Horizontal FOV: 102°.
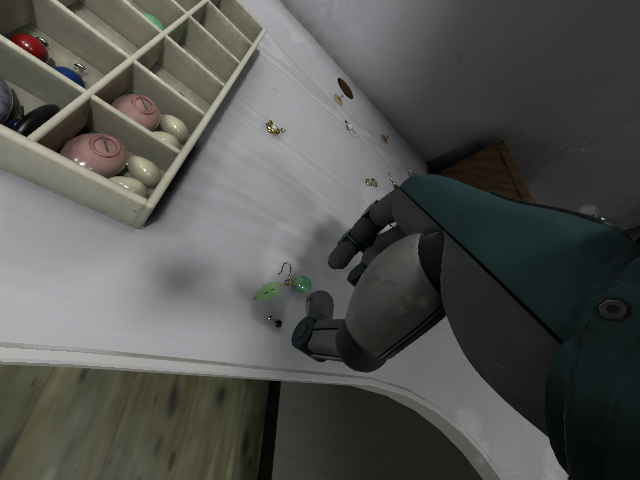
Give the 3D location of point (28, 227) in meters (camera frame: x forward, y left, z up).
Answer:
(0.097, 0.109, 0.005)

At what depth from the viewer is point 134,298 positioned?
4.43 inches

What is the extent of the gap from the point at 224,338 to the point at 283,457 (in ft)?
2.803

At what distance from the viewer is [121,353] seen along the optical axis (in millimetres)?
103

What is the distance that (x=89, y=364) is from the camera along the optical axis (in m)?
0.096

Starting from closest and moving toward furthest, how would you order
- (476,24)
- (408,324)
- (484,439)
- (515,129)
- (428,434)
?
(408,324), (484,439), (476,24), (515,129), (428,434)

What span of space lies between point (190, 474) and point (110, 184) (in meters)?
0.915

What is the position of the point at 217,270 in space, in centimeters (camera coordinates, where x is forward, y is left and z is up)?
(14.3, 5.6, -1.7)

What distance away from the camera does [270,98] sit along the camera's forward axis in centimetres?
23.6

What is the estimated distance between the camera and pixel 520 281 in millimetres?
54

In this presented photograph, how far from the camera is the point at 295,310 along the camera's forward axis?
171 millimetres

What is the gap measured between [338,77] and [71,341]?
0.404 meters

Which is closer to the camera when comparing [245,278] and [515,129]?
[245,278]

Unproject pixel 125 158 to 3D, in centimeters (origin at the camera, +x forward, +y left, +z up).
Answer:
(11.9, 8.9, 3.7)

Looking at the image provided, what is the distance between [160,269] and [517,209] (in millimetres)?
141

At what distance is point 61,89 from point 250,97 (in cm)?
13.4

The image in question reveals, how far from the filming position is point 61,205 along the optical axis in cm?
10.6

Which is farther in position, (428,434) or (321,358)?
(428,434)

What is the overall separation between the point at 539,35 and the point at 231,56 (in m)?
0.421

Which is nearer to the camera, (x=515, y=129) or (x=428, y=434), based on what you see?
(x=515, y=129)

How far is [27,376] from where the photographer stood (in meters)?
0.562

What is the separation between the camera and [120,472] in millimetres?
606

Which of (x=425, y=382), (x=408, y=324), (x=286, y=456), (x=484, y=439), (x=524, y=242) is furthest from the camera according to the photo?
(x=286, y=456)
